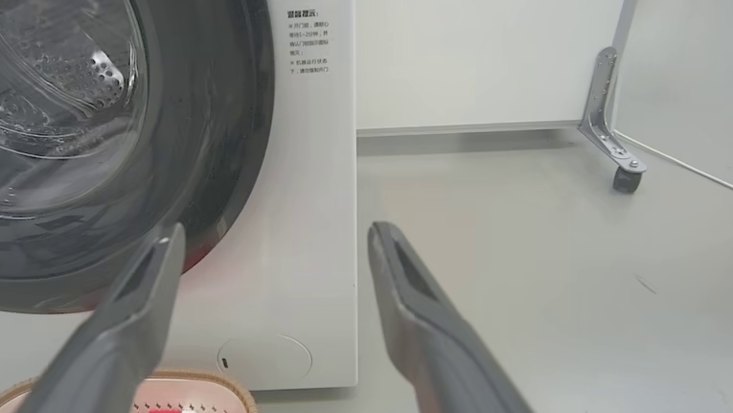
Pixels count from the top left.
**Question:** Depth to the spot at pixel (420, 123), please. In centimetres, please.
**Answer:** 106.8 cm

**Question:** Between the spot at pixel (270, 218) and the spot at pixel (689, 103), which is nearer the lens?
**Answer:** The spot at pixel (270, 218)

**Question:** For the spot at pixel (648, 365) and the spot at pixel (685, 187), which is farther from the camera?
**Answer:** The spot at pixel (685, 187)

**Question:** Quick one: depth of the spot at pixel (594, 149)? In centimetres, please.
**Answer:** 117.7 cm

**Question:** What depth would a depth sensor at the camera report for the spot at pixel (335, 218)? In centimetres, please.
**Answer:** 44.4 cm

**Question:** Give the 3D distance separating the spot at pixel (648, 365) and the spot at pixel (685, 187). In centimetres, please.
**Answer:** 51.7 cm

